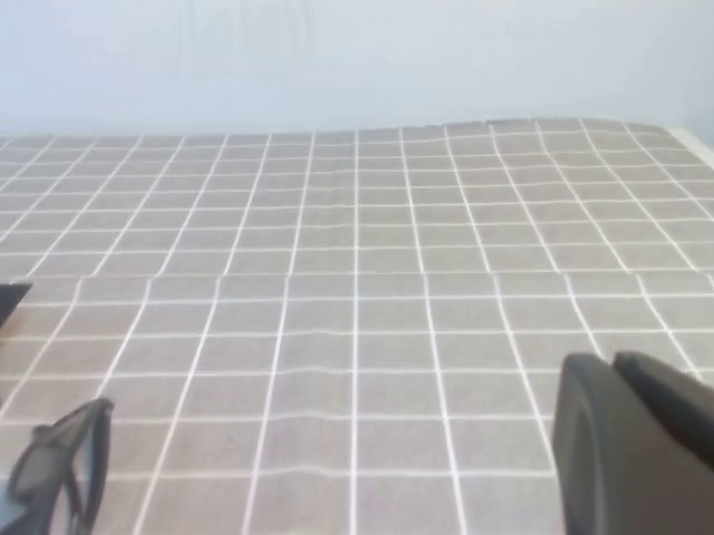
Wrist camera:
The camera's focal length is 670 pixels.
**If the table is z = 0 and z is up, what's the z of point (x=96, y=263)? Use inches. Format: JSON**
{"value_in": 0.0}

